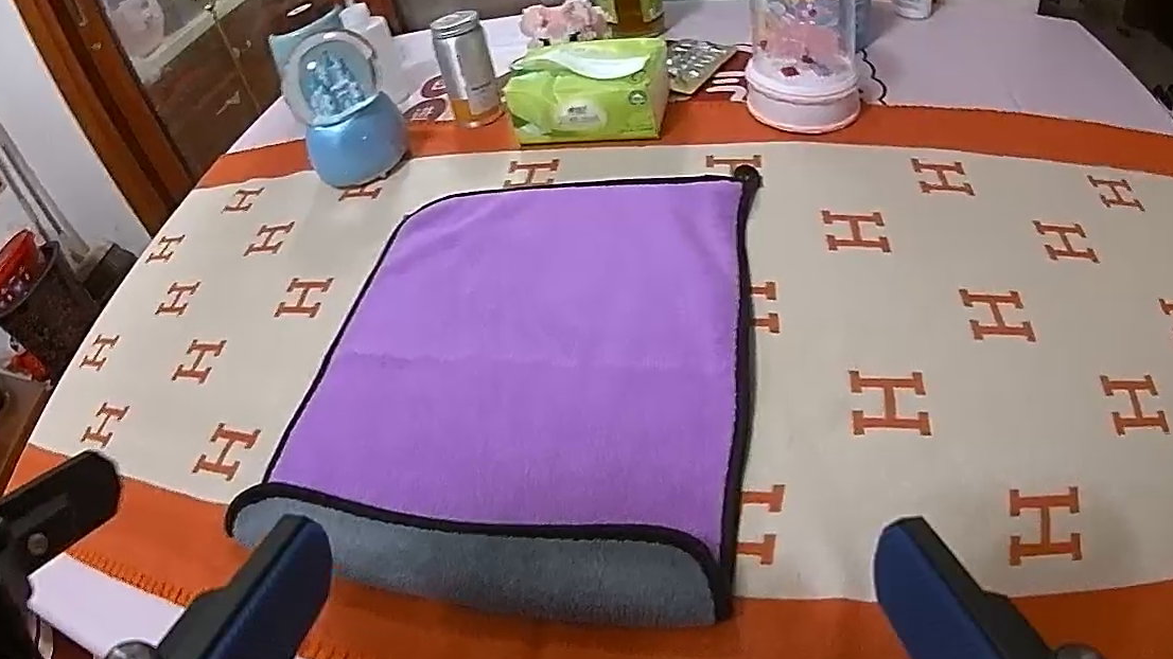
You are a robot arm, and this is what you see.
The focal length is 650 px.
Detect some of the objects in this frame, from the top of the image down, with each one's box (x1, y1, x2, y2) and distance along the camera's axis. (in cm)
silver can: [431, 10, 503, 127], 58.0 cm
blue snow globe: [282, 30, 407, 189], 55.6 cm
green tissue pack: [504, 38, 669, 144], 52.5 cm
pill blister pack: [666, 40, 739, 95], 64.3 cm
purple towel: [227, 167, 759, 626], 38.7 cm

